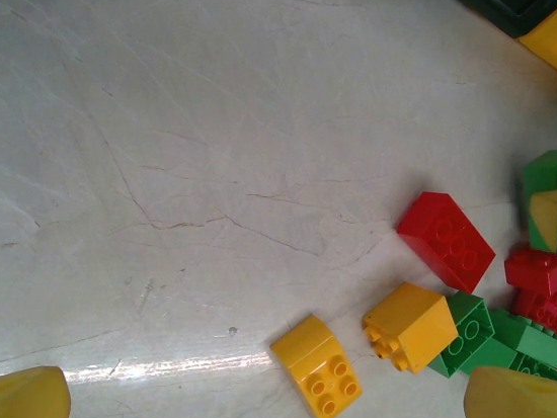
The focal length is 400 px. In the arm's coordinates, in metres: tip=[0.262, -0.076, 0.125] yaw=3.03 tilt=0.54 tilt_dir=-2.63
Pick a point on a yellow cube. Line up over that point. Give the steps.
Yellow cube: pixel (409, 326)
Spot straight below the gripper: (165, 283)
Offset right in the image ≈ 0.127 m
Offset up in the image ≈ -0.033 m
Image right, in the arm's axes = (cos(yaw), sin(yaw)) = (cos(3.03), sin(3.03)) = (-0.994, 0.111)
Image up, in the arm's axes = (-sin(yaw), cos(yaw)) = (-0.111, -0.994)
Move = offset right * image right + offset up * image up = 0.127 * (-0.994, 0.111) + (-0.033) * (-0.111, -0.994) = (-0.123, 0.047) m
Goal = tip + move = (0.262, -0.076) + (-0.123, 0.047) = (0.139, -0.029) m
Distance to move = sqrt((-0.123)^2 + 0.047^2) = 0.132 m
Lined up to begin with (within 0.02 m)? 0.132 >= 0.02, so no
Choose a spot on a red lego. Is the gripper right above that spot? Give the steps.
Red lego: pixel (436, 230)
Spot straight below the gripper: (165, 283)
Offset right in the image ≈ 0.152 m
Offset up in the image ≈ 0.019 m
Image right, in the arm's axes = (cos(yaw), sin(yaw)) = (cos(3.03), sin(3.03)) = (-0.994, 0.111)
Image up, in the arm's axes = (-sin(yaw), cos(yaw)) = (-0.111, -0.994)
Move = offset right * image right + offset up * image up = 0.152 * (-0.994, 0.111) + 0.019 * (-0.111, -0.994) = (-0.153, -0.002) m
Goal = tip + move = (0.262, -0.076) + (-0.153, -0.002) = (0.109, -0.078) m
Distance to move = sqrt((-0.153)^2 + (-0.002)^2) = 0.153 m
Lined up (within 0.02 m)? 0.153 >= 0.02, so no
